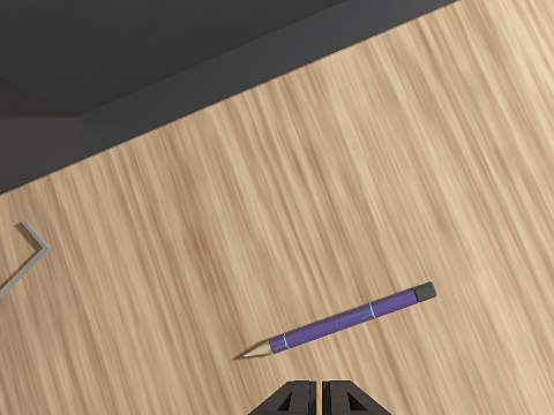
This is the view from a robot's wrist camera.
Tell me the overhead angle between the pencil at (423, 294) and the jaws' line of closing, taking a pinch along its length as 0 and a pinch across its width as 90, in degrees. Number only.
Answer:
19
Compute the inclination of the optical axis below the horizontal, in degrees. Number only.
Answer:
75
